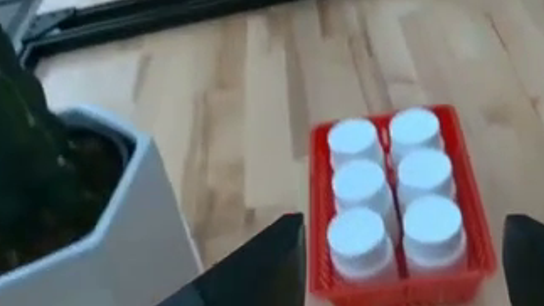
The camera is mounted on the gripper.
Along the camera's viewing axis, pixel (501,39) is 53.2 cm out.
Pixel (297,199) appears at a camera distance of 45.9 cm.
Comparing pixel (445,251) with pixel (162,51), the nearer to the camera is pixel (445,251).
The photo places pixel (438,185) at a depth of 33.7 cm.
